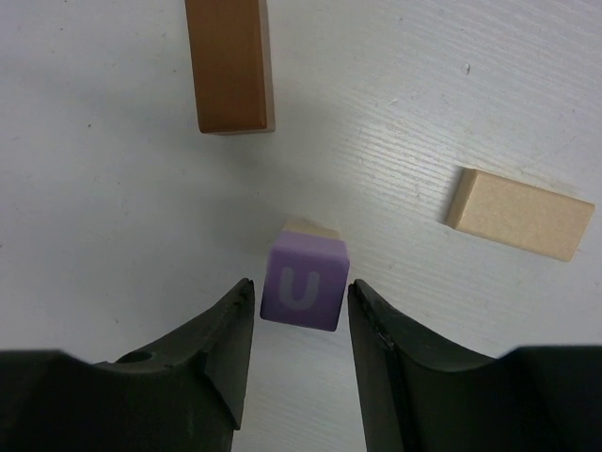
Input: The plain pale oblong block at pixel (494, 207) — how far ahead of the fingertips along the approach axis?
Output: roughly 3.7 centimeters
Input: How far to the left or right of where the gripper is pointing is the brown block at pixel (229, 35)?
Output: 2.8 centimeters left
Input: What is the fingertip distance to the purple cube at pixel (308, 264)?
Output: roughly 1.7 centimeters
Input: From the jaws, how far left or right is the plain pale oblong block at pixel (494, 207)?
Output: 8.9 centimeters right
